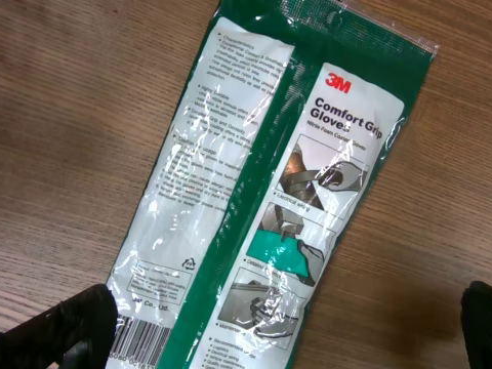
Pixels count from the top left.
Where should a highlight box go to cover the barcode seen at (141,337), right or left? left
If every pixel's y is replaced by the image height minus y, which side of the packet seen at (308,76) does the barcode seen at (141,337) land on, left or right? left
